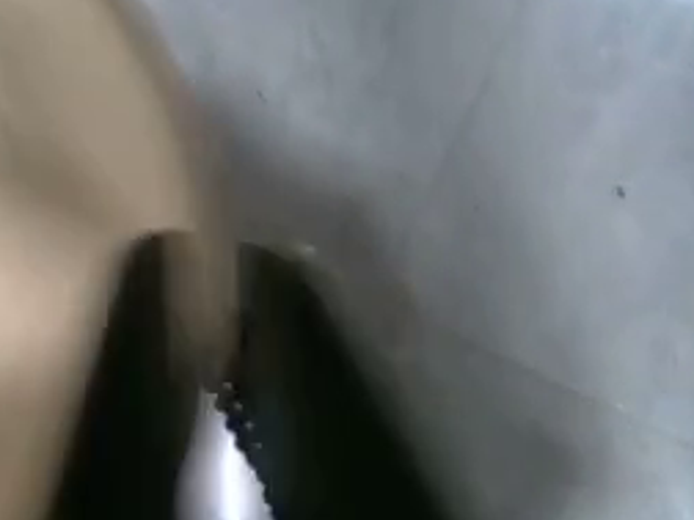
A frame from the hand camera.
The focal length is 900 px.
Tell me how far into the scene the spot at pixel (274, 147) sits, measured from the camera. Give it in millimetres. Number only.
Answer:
630
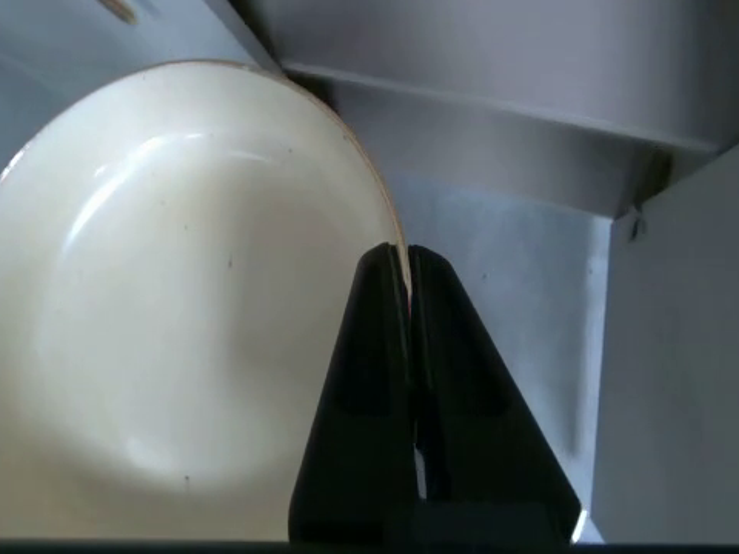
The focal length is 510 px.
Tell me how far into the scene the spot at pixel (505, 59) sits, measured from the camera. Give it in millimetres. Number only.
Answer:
440
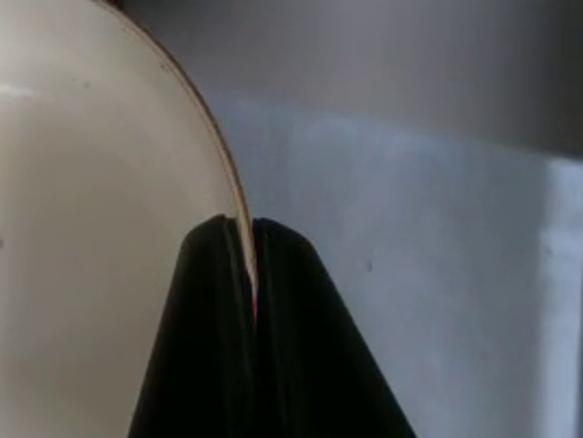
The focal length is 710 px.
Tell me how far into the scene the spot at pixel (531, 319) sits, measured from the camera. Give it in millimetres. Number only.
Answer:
677
